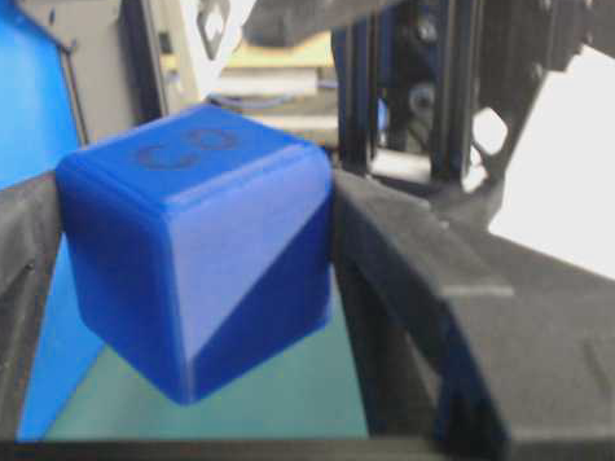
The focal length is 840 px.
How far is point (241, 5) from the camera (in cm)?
118.4
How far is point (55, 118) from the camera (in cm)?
62.5
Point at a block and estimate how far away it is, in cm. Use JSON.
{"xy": [194, 254], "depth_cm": 13.0}
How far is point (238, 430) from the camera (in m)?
0.639
